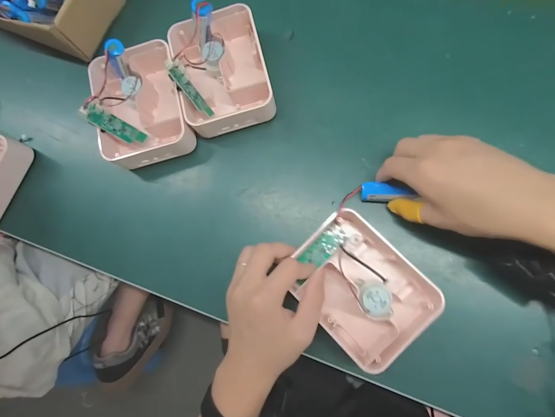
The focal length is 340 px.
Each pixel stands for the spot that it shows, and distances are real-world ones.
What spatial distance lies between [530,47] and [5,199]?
63.2 cm

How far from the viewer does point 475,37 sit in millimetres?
406

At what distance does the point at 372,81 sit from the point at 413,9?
0.097m

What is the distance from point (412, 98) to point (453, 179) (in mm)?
240

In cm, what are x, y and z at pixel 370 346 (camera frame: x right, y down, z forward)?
(9.1, 13.5, 33.3)

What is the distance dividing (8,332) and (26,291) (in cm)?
6.3

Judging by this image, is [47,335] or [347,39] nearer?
[347,39]

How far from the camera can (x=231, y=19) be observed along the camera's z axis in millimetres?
385

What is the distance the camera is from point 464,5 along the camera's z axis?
40.4cm

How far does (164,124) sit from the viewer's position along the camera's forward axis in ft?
1.304

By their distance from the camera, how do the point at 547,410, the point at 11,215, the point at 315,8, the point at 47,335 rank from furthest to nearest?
the point at 47,335
the point at 315,8
the point at 11,215
the point at 547,410

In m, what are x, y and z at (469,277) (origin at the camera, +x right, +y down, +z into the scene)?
(0.194, 0.070, 0.343)

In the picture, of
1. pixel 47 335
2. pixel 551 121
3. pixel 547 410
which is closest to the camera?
pixel 547 410

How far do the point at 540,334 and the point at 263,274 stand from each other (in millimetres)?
274

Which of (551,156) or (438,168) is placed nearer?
(438,168)

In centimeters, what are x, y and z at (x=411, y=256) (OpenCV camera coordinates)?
(14.3, 5.1, 36.2)

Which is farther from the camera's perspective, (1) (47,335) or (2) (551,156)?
(1) (47,335)

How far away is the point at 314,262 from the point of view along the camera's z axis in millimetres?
344

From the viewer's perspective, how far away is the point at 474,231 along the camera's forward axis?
0.272 metres

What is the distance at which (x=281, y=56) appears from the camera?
0.494 meters

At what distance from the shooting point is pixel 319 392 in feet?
1.500

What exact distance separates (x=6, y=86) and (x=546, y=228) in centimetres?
62.7

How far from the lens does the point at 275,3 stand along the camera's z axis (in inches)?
18.46
